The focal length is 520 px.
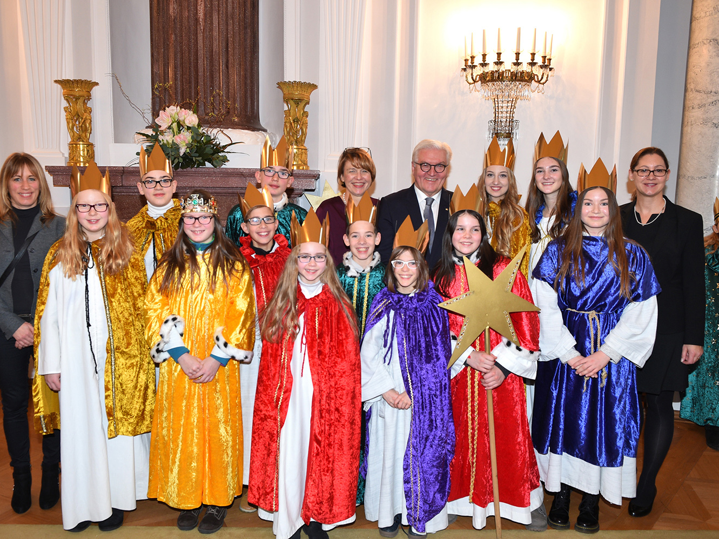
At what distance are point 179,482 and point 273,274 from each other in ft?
3.53

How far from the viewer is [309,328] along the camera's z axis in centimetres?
234

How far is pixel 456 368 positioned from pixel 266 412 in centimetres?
90

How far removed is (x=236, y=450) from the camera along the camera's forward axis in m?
2.44

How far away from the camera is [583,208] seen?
98.0 inches

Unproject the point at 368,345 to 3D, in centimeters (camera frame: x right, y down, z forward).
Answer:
(4, 35, 240)

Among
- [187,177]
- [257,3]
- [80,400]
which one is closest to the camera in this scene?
[80,400]

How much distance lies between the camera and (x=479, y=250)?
2.47 meters

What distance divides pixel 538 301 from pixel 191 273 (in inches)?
65.5

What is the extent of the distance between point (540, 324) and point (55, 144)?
4559 mm

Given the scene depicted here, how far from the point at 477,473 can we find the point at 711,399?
228 centimetres

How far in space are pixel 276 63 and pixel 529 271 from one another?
11.7 feet

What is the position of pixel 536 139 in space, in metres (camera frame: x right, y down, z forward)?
(1.73, -1.28, 5.13)

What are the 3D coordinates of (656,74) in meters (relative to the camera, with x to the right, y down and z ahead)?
(2.92, -1.92, 5.19)

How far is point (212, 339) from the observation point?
2.41m

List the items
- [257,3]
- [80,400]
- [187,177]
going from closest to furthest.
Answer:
[80,400]
[187,177]
[257,3]

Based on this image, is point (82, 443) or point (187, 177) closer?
point (82, 443)

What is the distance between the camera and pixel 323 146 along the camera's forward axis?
16.1 ft

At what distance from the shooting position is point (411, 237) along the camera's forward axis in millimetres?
2414

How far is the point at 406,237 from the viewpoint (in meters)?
2.41

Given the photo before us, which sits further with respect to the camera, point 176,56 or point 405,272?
point 176,56

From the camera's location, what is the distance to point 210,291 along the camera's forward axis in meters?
2.41

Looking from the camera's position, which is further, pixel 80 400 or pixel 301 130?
pixel 301 130
